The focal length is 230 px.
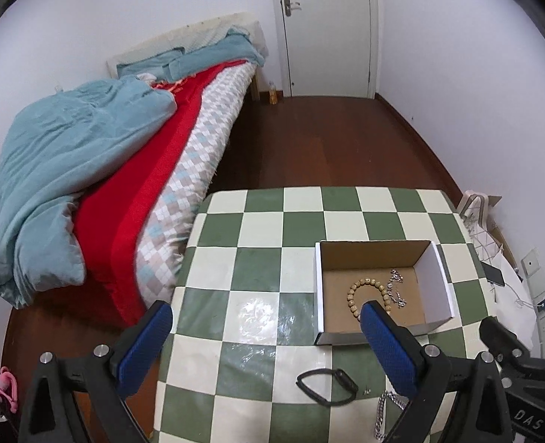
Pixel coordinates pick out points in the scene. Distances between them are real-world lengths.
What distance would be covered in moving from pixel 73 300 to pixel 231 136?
4.709ft

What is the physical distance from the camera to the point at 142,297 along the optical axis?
36.6 cm

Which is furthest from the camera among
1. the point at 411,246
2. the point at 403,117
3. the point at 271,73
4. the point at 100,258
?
the point at 271,73

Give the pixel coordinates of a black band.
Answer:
[345, 379]

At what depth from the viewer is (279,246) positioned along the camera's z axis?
38.0 cm

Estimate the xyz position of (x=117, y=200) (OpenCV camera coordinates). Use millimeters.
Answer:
(-347, -53, 428)

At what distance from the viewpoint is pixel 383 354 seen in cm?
7.7

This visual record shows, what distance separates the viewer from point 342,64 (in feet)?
5.64

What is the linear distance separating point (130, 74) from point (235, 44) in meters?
1.07

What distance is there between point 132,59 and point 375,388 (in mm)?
2704

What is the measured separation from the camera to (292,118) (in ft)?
5.57

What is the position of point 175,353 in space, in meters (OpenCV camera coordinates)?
(-0.140, 0.190, 0.270)

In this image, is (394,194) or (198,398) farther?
(394,194)

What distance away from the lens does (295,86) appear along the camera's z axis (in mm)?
1958

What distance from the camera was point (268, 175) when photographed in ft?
4.03

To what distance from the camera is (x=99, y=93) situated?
0.77 meters

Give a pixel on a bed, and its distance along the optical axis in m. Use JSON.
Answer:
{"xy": [115, 178], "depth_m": 0.487}

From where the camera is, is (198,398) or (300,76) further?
(300,76)

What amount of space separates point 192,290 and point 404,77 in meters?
1.96
